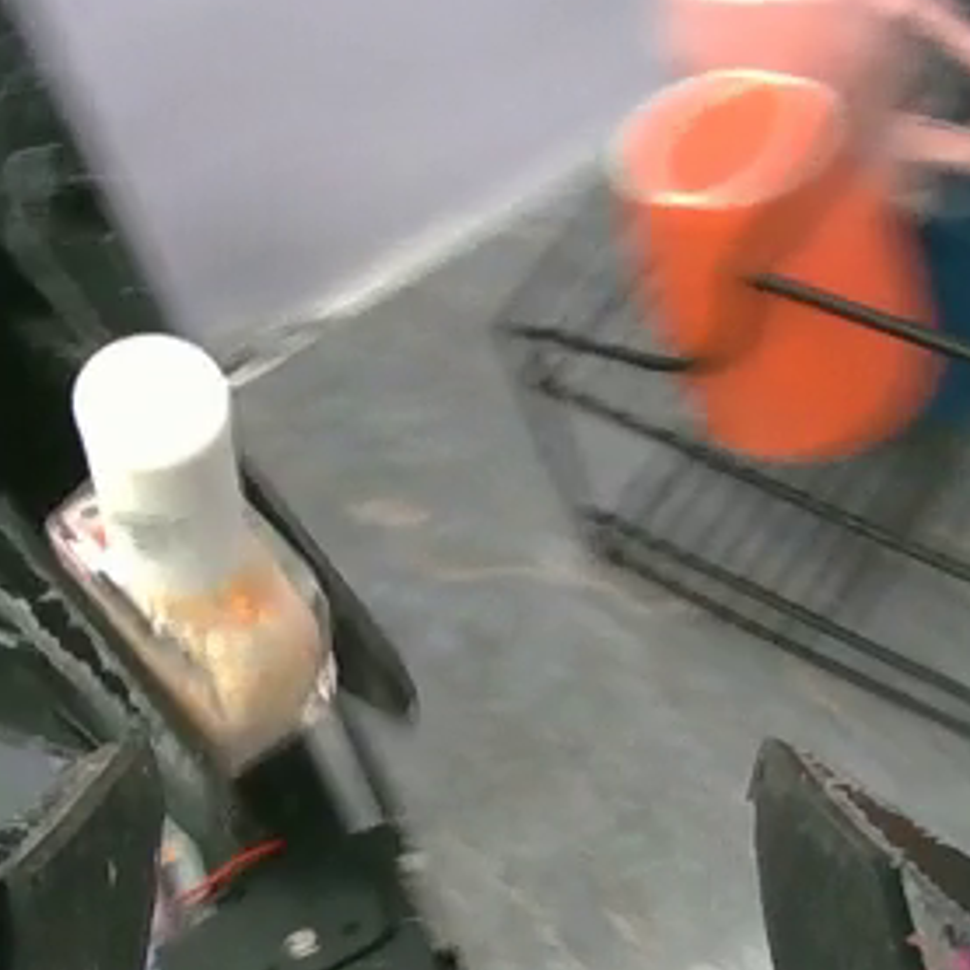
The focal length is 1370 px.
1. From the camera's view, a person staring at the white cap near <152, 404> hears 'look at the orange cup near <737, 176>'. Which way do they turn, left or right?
Right.
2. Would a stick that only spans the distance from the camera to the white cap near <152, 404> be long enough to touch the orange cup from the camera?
No.
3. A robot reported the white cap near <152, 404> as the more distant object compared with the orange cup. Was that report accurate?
No.
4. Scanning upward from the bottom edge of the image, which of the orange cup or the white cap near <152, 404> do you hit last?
The orange cup.
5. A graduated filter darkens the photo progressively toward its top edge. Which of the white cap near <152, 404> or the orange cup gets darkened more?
The orange cup.
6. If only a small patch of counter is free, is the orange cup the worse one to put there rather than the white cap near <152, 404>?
Yes.
